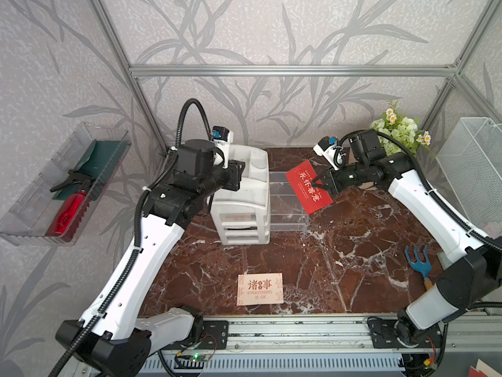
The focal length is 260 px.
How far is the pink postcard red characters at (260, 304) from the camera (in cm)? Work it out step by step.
Real size ≈ 14.2 cm
Edges: (236, 305), (283, 303)
Size in the image = √((283 − 236)² + (305 − 303)²) = 47 px
Distance = focal length × real size ÷ size in the image = 260 × 14.2 ÷ 47 = 78.6 cm
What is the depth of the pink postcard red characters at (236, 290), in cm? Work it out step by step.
Real size ≈ 9.3 cm
Edges: (236, 305), (237, 274)
Size in the image = √((237 − 236)² + (305 − 274)²) = 31 px
Distance = focal length × real size ÷ size in the image = 260 × 9.3 ÷ 31 = 78.0 cm
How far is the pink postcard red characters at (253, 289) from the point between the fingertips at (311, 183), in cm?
38.8
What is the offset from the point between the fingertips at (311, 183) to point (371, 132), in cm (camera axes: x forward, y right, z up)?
-15.7, 12.2, 12.7
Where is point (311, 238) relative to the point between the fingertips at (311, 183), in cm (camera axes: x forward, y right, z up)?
17.7, 2.2, -20.9
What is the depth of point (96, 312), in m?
0.381
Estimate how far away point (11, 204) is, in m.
0.562
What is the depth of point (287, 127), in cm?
119.7
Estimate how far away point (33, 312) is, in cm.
61.3
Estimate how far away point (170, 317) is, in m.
0.585
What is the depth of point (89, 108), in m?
0.794
